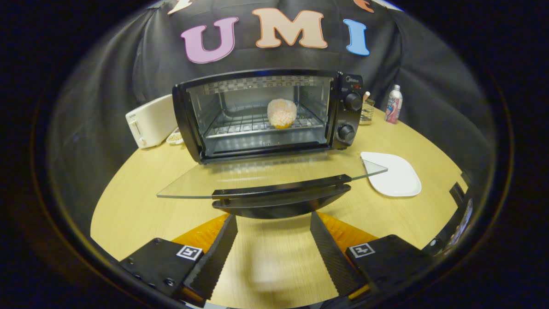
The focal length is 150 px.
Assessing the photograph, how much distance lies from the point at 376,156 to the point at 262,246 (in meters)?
0.32

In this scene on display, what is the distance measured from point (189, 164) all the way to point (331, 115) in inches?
12.98

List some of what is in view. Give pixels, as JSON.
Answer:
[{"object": "door handle", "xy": [282, 197]}]

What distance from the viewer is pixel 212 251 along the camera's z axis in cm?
7.3

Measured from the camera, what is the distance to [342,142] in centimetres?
29.1

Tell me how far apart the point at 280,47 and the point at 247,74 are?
55.3 centimetres

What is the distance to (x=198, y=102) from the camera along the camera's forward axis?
23.5 cm

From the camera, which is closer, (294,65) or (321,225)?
(321,225)

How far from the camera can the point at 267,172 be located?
27.9cm

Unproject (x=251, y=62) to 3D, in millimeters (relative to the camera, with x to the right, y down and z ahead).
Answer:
(-105, -489, 576)

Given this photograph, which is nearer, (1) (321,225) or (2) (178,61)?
(1) (321,225)

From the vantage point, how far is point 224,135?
0.939 ft

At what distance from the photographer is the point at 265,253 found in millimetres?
152

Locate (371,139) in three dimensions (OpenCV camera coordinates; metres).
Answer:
(0.283, -0.050, 0.374)

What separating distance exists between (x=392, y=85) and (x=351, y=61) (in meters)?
0.38

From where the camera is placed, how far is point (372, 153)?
307mm

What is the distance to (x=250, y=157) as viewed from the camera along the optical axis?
0.932 feet

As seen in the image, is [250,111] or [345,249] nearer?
[345,249]
